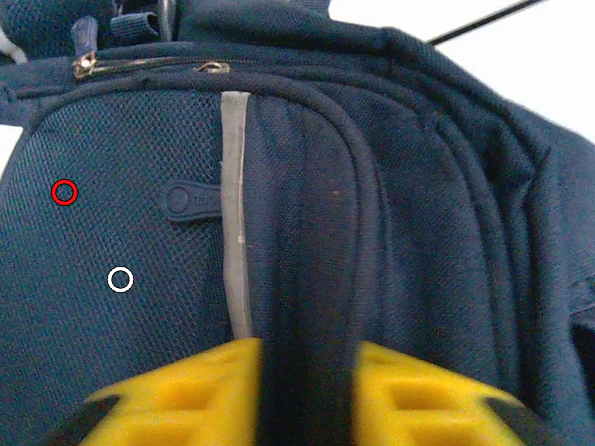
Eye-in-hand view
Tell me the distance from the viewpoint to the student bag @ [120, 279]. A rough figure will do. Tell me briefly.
Roughly 12 cm from the viewpoint.
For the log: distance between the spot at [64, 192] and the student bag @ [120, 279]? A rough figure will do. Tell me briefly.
About 4 cm apart.
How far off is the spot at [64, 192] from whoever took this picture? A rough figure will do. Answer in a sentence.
It's roughly 13 cm from the lens.
